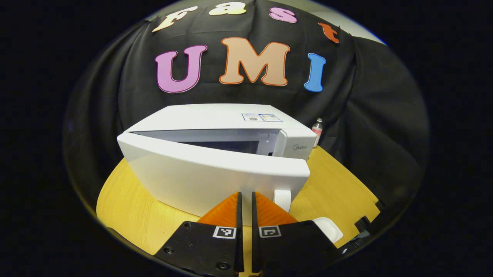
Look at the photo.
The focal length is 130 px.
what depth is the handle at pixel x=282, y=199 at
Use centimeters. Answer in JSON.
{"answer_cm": 12.8}

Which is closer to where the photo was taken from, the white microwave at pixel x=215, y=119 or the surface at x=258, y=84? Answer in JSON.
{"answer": "white microwave at pixel x=215, y=119"}

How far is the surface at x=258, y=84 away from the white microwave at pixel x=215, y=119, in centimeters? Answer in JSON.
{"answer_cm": 41.8}

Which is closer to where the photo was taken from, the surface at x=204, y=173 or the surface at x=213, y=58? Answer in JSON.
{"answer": "surface at x=204, y=173"}

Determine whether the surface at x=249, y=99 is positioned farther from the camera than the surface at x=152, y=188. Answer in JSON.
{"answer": true}

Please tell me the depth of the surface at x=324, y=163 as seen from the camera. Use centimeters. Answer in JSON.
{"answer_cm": 51.8}

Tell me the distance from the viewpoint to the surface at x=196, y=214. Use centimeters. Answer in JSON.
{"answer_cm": 24.0}

